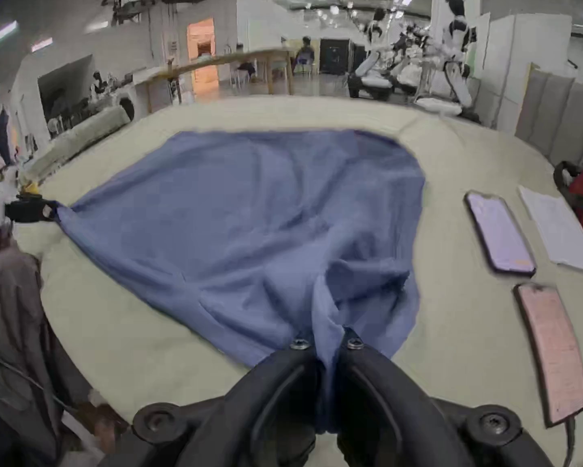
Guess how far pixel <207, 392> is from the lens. It's about 0.142 metres away.
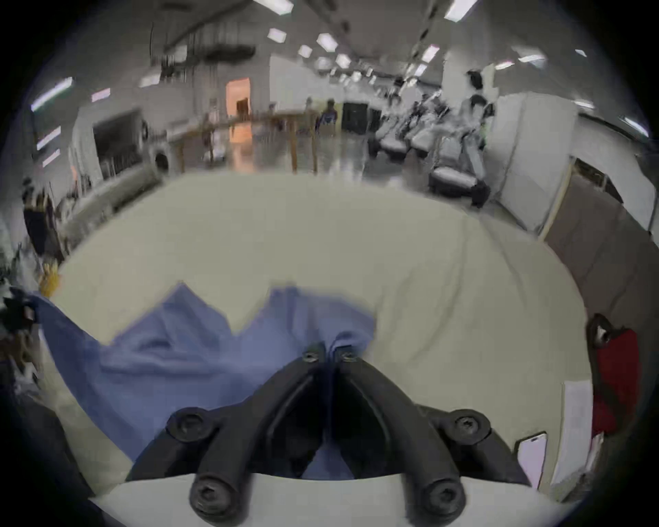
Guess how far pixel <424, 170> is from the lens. It's about 2.797 metres away.
